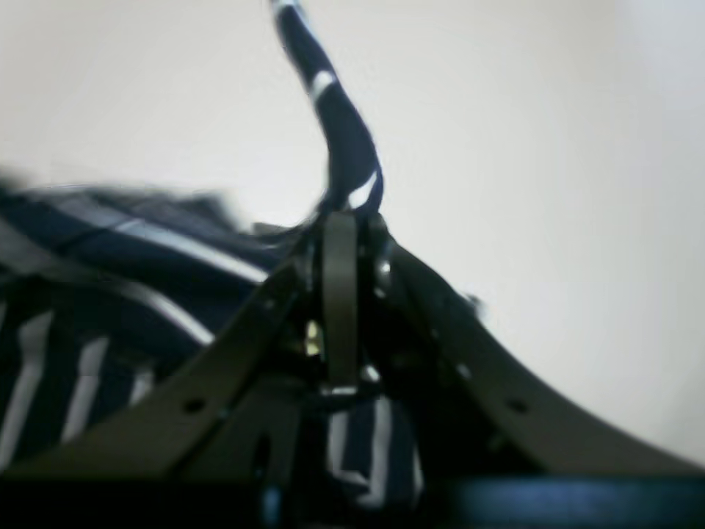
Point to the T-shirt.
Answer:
(340, 140)

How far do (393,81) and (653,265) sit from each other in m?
0.251

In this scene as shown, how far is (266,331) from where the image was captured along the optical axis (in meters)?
0.077

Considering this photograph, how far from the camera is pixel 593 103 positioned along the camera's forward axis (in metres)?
0.325

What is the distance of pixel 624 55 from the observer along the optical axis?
0.340 metres

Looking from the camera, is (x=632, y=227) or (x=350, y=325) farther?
(x=632, y=227)

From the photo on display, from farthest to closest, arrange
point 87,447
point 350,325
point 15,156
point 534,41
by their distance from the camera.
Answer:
point 534,41 > point 15,156 > point 350,325 > point 87,447

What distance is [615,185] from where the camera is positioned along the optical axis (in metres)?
0.315

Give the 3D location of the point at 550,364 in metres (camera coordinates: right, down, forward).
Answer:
(0.139, 0.070, 0.273)

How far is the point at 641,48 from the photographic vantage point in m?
0.345

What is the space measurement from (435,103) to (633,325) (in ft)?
0.741

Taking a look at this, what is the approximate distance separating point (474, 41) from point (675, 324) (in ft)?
0.904

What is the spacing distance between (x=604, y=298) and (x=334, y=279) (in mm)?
277

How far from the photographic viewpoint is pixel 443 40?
1.008ft

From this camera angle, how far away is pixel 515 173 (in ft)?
0.984

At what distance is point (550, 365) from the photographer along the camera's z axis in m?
0.273

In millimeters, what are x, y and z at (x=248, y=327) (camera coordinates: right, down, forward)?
(-20, 12, 79)
